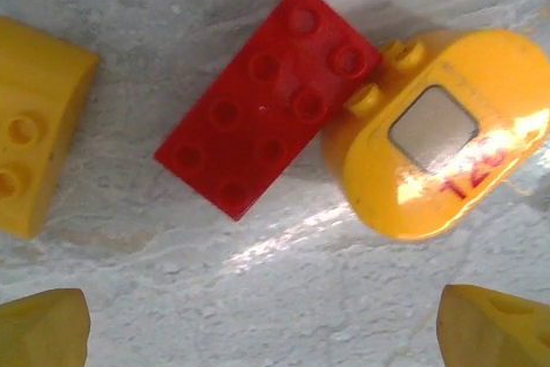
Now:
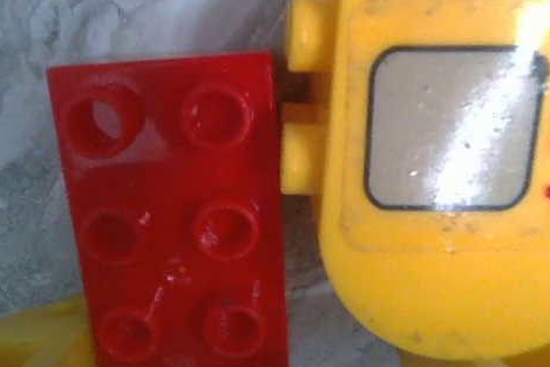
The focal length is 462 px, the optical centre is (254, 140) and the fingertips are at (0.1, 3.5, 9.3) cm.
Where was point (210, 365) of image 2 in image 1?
[245, 155]
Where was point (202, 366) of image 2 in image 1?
[241, 153]
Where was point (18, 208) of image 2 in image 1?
[182, 19]
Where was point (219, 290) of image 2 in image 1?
[280, 130]
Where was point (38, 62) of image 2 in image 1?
out of view
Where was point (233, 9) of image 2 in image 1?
[365, 21]
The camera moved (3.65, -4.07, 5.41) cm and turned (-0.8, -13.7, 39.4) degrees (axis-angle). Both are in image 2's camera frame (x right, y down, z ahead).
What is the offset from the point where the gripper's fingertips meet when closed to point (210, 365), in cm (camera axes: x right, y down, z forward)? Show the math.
Match in image 1: (245, 155)
Lens distortion: small
With the camera's turn undone = (245, 155) rotated by (0.8, 13.7, -39.4) degrees = (358, 114)
Parallax in y = 114 - 365 = -251 px
Pixels from centre = 114 - 140 = -26 px
Depth = (focal length * move down - pixels from centre * move ahead) / parallax = (462 * (-4.07) - (-26) * 5.41) / (-251) = (-1880.34 - (-140.66)) / (-251) = -1739.68 / (-251) = 6.9 cm
Right of the camera = (x - centre x) * depth / focal length = (210 - 254) * 6.9 / 462 = -0.7 cm
Down from the camera = (y - centre y) * depth / focal length = (365 - 140) * 6.9 / 462 = 3.4 cm
From the fingertips = (right, down, depth) - fingertips = (-0.7, 3.4, 6.9) - (0.1, 3.5, 9.3) = (-0.8, -0.1, -2.4) cm
Would the fingertips close on that exact spot? maybe
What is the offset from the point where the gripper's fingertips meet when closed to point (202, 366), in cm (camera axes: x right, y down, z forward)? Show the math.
Match in image 1: (241, 153)
Lens distortion: small
With the camera's turn undone = (241, 153) rotated by (0.8, 13.7, -39.4) degrees = (354, 115)
Parallax in y = 115 - 366 = -251 px
Pixels from centre = 115 - 140 = -25 px
Depth = (focal length * move down - pixels from centre * move ahead) / parallax = (462 * (-4.07) - (-25) * 5.41) / (-251) = (-1880.34 - (-135.25)) / (-251) = -1745.09 / (-251) = 7.0 cm
Right of the camera = (x - centre x) * depth / focal length = (202 - 254) * 7.0 / 462 = -0.8 cm
Down from the camera = (y - centre y) * depth / focal length = (366 - 140) * 7.0 / 462 = 3.4 cm
From the fingertips = (right, down, depth) - fingertips = (-0.8, 3.4, 7.0) - (0.1, 3.5, 9.3) = (-0.9, -0.1, -2.3) cm
Would the fingertips close on that exact spot? maybe
